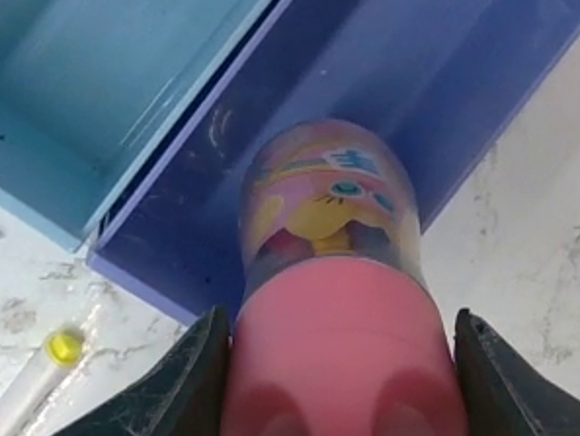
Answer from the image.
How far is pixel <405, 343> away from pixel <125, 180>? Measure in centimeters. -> Around 10.7 cm, point to point.
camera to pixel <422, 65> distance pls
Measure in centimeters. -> It's about 28.2 cm away.
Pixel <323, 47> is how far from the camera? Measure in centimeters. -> Maybe 27.6 cm.
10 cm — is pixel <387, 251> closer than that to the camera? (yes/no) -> No
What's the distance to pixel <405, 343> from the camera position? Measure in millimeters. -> Roughly 121 mm.
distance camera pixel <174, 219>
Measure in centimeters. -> The depth is 28.1 cm.
